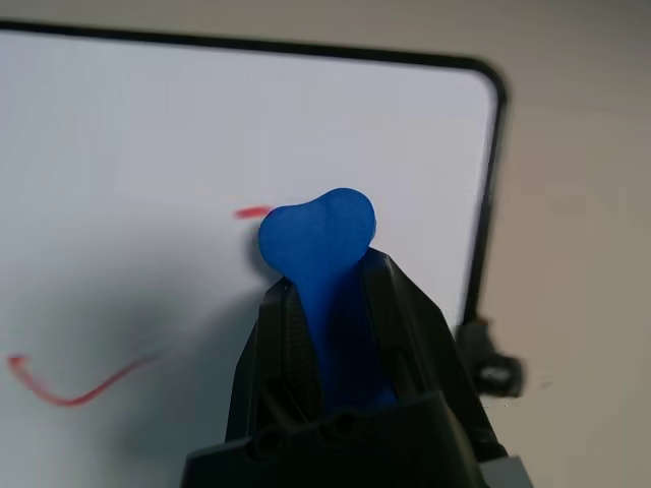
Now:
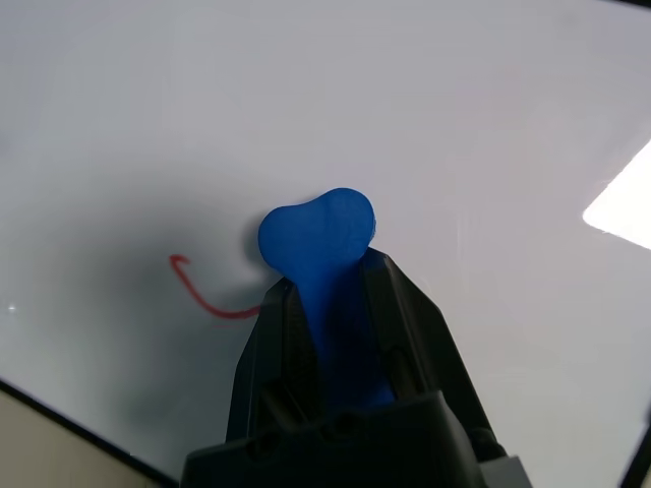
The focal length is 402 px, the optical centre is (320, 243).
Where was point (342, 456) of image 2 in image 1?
on the gripper
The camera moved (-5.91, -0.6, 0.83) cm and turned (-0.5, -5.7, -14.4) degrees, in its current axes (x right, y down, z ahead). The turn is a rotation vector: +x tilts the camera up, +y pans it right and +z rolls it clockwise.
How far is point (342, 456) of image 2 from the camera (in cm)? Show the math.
Same point in image 1: it moves with the camera, so can't triangulate
Depth ≈ 6.1 cm
